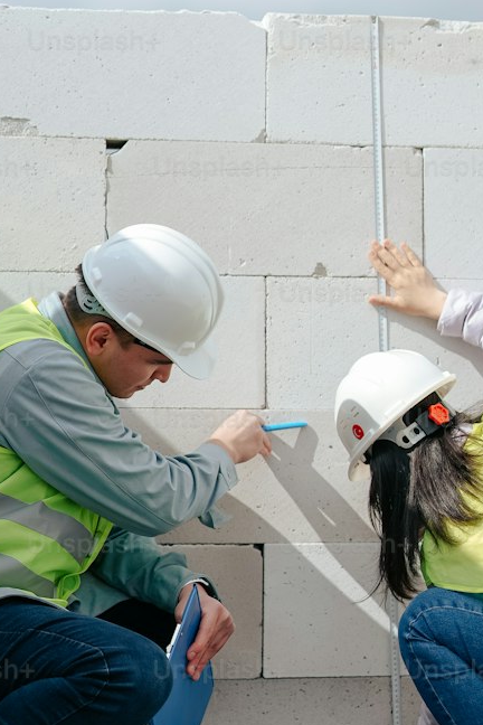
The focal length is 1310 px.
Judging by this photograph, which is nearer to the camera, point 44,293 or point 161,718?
point 161,718

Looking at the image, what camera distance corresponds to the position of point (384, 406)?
10.1 ft

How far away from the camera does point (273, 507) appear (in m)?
3.61

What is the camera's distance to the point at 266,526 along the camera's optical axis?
3.60 metres

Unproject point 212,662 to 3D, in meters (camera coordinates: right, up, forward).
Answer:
(-0.08, -0.81, 3.55)

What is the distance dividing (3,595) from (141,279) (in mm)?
763

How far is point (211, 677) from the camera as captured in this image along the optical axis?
343 cm

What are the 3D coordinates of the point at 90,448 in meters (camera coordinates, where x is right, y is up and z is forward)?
(-0.32, -0.18, 2.77)

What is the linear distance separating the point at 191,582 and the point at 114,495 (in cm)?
45

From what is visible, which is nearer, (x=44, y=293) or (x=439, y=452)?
(x=439, y=452)

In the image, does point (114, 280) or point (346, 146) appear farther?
point (346, 146)

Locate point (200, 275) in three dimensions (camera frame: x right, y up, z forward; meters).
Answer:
(-0.09, 0.20, 3.06)

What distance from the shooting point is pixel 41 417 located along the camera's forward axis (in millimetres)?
2759

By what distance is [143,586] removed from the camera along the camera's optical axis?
3270 millimetres

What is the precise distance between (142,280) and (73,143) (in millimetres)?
767

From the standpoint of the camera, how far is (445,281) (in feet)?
12.1

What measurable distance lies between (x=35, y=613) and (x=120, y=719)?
277 mm

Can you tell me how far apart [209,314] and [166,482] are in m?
0.45

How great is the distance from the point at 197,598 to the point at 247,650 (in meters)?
0.59

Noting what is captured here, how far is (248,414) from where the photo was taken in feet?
11.2

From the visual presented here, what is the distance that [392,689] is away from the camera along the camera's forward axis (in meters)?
3.62
